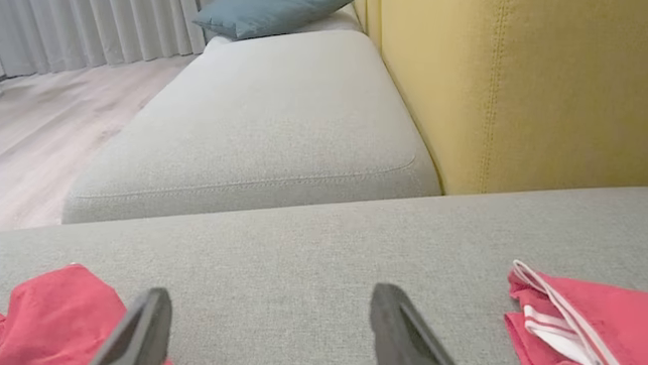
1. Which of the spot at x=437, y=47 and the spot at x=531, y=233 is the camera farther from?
The spot at x=437, y=47
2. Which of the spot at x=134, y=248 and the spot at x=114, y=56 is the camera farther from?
The spot at x=114, y=56
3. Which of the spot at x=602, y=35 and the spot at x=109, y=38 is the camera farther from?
The spot at x=109, y=38
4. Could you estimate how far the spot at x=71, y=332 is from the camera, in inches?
~9.4 inches
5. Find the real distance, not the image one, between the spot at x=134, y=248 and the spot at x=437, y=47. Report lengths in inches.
~20.7 inches
